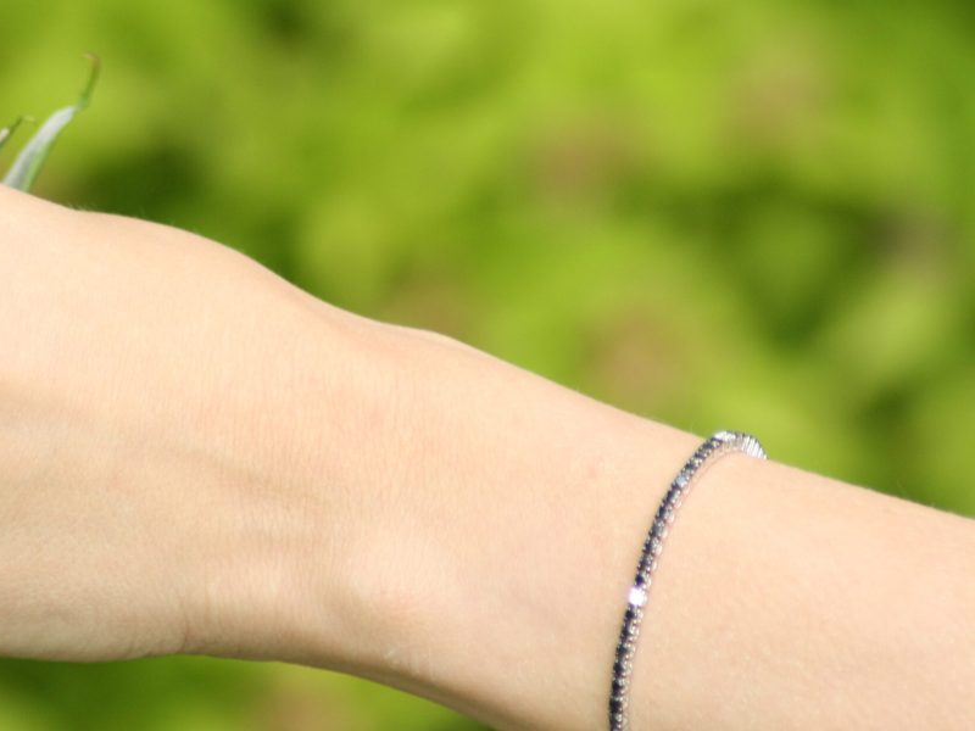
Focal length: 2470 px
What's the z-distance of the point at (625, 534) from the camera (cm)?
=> around 45.2 cm
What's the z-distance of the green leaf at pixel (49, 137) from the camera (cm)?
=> around 44.9 cm
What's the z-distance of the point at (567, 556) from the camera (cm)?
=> around 45.1 cm
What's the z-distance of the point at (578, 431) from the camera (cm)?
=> around 45.8 cm
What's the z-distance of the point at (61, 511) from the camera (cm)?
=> around 43.7 cm
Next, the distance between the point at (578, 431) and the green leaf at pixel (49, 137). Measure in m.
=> around 0.112 m
